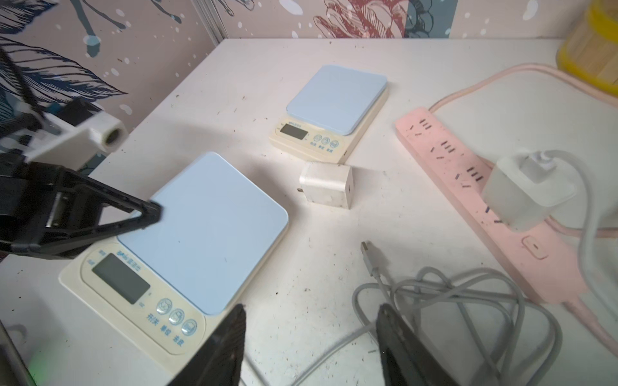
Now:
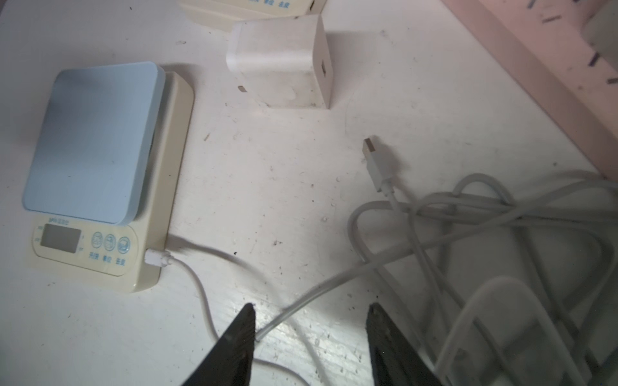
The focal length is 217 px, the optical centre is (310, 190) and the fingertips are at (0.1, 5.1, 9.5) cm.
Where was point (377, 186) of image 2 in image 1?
[370, 272]
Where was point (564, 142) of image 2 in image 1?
[485, 250]
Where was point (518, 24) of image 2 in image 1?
[451, 185]
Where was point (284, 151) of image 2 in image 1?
[319, 230]
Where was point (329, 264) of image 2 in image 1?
[341, 309]
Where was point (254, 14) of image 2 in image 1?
[313, 152]
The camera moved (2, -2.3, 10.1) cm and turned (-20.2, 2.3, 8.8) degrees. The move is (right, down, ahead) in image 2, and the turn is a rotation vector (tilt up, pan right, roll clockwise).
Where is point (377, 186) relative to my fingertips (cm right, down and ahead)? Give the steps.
In image 1: (370, 272)
Lens distortion: small, but non-square pixels can throw off triangulation
Depth ~ 14.2 cm
Right of the camera = (x - centre x) * depth / focal length = (377 - 310) * 14.2 / 217 = 4.4 cm
Down from the camera = (y - centre y) * depth / focal length = (186 - 190) * 14.2 / 217 = -0.3 cm
Offset = (right, down, depth) - fingertips = (4.4, -0.3, 14.2) - (0.1, 5.1, 9.5) = (4.3, -5.4, 4.7) cm
Between the fingers? no
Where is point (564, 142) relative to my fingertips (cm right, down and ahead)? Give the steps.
In image 1: (485, 250)
Lens distortion: small
Without the rotation = (485, 250) rotated by (20.2, -2.3, -8.8) degrees = (470, 146)
Disparity in x = 470 - 564 = -94 px
Pixels from centre = 470 - 310 = 160 px
Depth = (focal length * move right - pixels from centre * move ahead) / disparity = (217 * 2 - 160 * 10.1) / (-94) = (434 - 1616) / (-94) = -1182 / (-94) = 12.6 cm
Right of the camera ~ 14.9 cm
Down from the camera ~ -2.6 cm
Offset = (right, down, depth) - fingertips = (14.9, -2.6, 12.6) - (0.1, 5.1, 9.5) = (14.8, -7.7, 3.1) cm
Between the fingers? no
